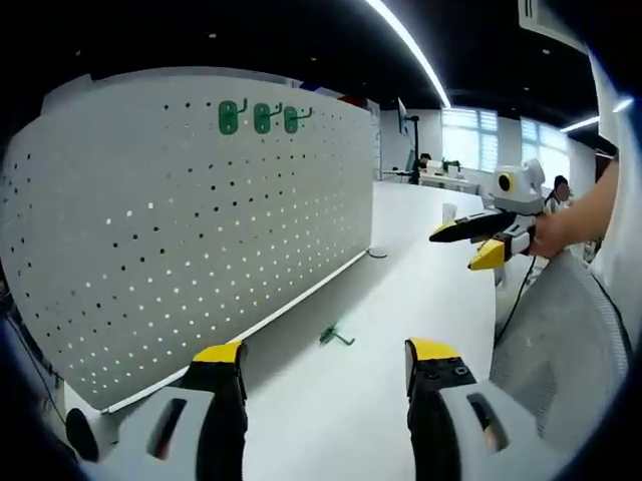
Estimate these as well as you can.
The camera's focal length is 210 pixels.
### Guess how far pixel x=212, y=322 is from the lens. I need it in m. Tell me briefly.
Looking through the camera, pixel x=212, y=322 is about 0.249 m away.

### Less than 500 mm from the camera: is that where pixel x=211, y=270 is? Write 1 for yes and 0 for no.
1

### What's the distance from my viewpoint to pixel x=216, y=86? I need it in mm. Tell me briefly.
Relative to the camera, pixel x=216, y=86 sits at a depth of 171 mm.

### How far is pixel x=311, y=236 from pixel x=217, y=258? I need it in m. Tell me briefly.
Pixel x=311, y=236 and pixel x=217, y=258 are 0.177 m apart.

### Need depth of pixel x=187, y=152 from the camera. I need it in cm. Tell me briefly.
The z-distance from the camera to pixel x=187, y=152 is 17.7 cm.

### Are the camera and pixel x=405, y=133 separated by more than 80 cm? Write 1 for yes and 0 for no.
1

